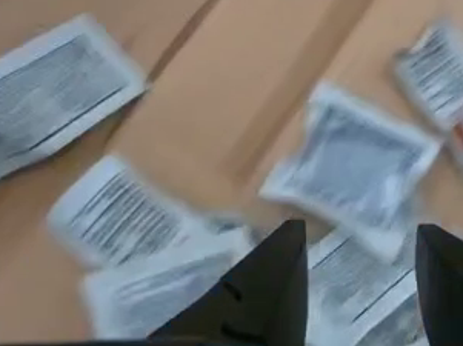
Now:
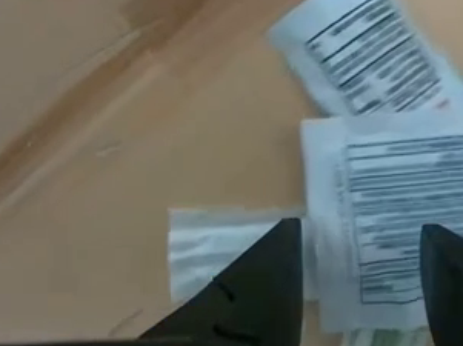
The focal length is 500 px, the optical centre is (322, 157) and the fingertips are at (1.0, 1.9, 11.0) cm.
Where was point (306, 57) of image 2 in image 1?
[71, 235]
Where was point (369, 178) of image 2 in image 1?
[142, 308]
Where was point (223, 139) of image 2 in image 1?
[22, 311]
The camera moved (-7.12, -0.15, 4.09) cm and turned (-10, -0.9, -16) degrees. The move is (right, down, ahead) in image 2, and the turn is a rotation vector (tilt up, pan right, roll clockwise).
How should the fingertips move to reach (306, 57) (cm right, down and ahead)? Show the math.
Match in image 1: (71, 235)
Lens distortion: small
With the camera's turn undone = (71, 235) rotated by (10, 0.9, 16) degrees = (81, 78)
Parallax in x = 81 - 306 = -225 px
Pixels from centre = 81 - 322 = -241 px
Depth = (focal length × move right - pixels from centre × move ahead) / parallax = (500 × (-7.12) - (-241) × 4.09) / (-225) = (-3560 - (-985.69)) / (-225) = -2574.31 / (-225) = 11.4 cm
Right of the camera = (x - centre x) × depth / focal length = (306 - 322) × 11.4 / 500 = -0.4 cm
Down from the camera = (y - centre y) × depth / focal length = (57 - 157) × 11.4 / 500 = -2.3 cm
Offset = (right, down, depth) - fingertips = (-0.4, -2.3, 11.4) - (1.0, 1.9, 11.0) = (-1.4, -4.2, 0.4) cm
Is that point where the fingertips would close? no
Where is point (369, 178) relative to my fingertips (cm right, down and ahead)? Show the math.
Match in image 1: (142, 308)
Lens distortion: small
With the camera's turn undone = (142, 308) rotated by (10, 0.9, 16) degrees = (134, 165)
Parallax in x = 134 - 369 = -235 px
Pixels from centre = 134 - 322 = -188 px
Depth = (focal length × move right - pixels from centre × move ahead) / parallax = (500 × (-7.12) - (-188) × 4.09) / (-235) = (-3560 - (-768.92)) / (-235) = -2791.08 / (-235) = 11.9 cm
Right of the camera = (x - centre x) × depth / focal length = (369 - 322) × 11.9 / 500 = 1.1 cm
Down from the camera = (y - centre y) × depth / focal length = (178 - 157) × 11.9 / 500 = 0.5 cm
Offset = (right, down, depth) - fingertips = (1.1, 0.5, 11.9) - (1.0, 1.9, 11.0) = (0.1, -1.4, 0.9) cm
Is that point where the fingertips would close? maybe
